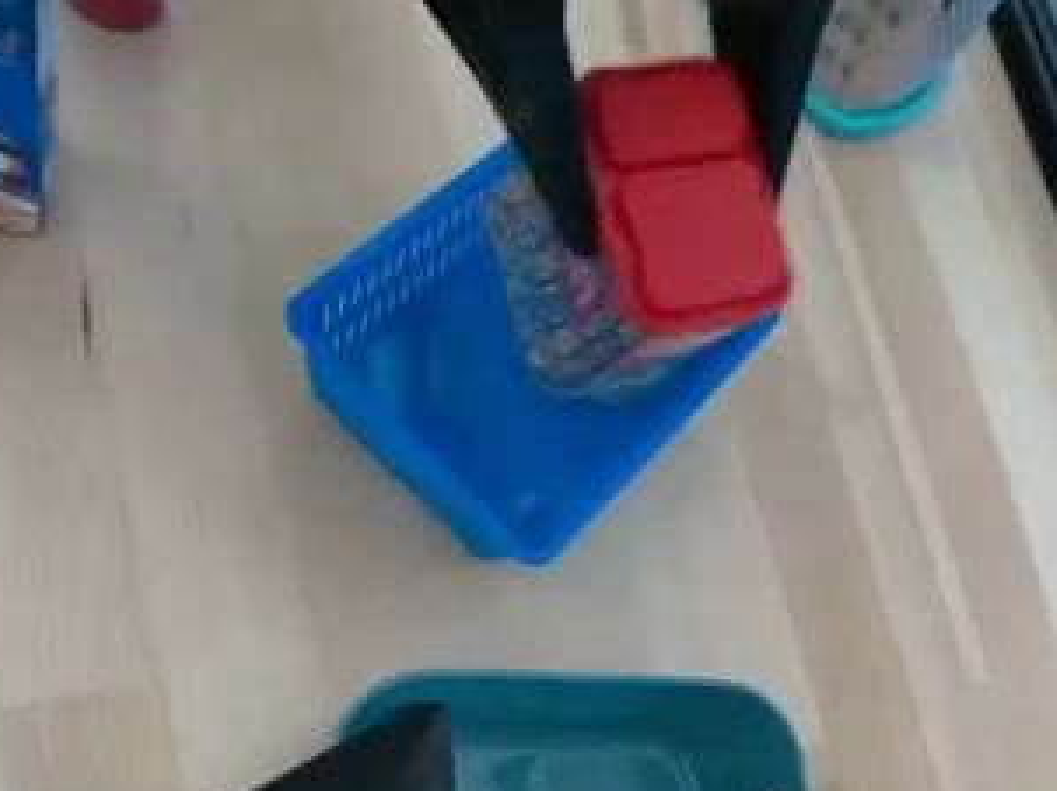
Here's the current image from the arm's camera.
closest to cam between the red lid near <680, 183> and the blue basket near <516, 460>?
the red lid
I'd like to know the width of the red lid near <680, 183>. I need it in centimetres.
4 centimetres
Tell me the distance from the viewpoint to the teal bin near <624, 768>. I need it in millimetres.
411 millimetres
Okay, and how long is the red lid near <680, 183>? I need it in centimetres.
7 centimetres
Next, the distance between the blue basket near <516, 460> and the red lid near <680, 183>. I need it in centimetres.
17 centimetres
